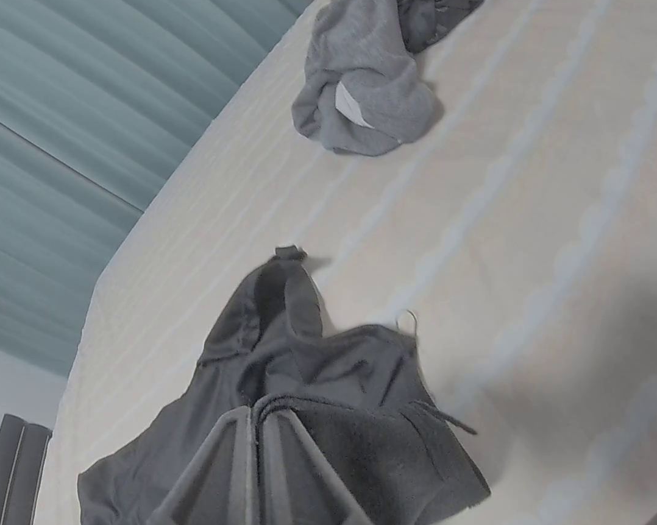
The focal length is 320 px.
Input: Give me the range from the camera to the spot at pixel 314,229.
Output: approx. 0.328 meters
Input: The spot at pixel 139,108 vs the spot at pixel 239,323: is the first one nearer the camera? Write 1 for yes and 0 for no.
Output: 0
Input: Which is closer: the spot at pixel 489,130, the spot at pixel 125,468?
Output: the spot at pixel 489,130
Input: the depth at the spot at pixel 83,0?
Output: approx. 0.769 meters
Input: Depth of the spot at pixel 19,500 from the viewer?
Output: approx. 1.033 meters
Input: If you measured straight from the spot at pixel 139,108 to the spot at pixel 239,323 with a ruler, what would you get?
Output: approx. 1.341 meters
